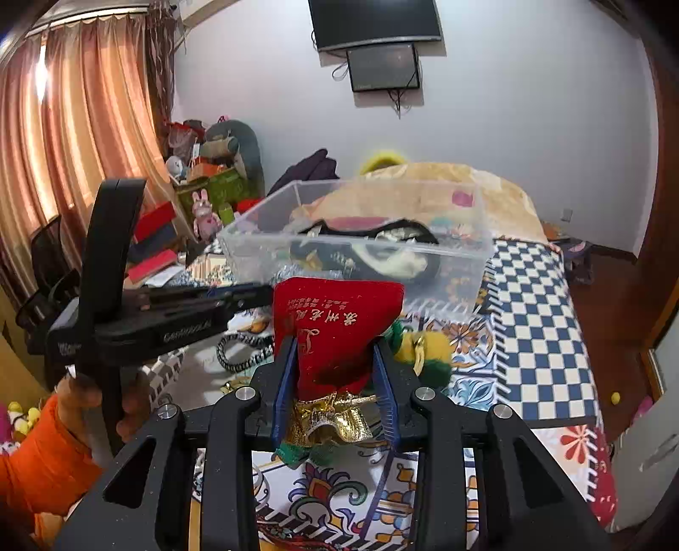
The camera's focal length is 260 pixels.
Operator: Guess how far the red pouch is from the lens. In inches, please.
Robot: ~4.4 in
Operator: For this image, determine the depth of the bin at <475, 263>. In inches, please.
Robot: ~6.4 in
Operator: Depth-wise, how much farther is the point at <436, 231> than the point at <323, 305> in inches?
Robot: ~8.0 in
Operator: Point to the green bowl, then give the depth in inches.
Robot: Not found
